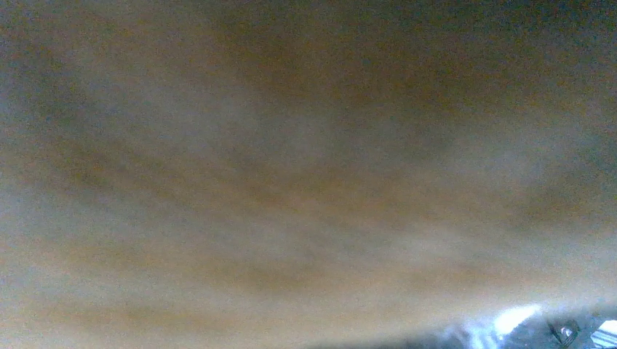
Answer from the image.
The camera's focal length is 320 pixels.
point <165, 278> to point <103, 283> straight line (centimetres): 0.7
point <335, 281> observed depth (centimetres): 4.2
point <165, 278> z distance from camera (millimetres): 40
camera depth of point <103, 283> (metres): 0.039
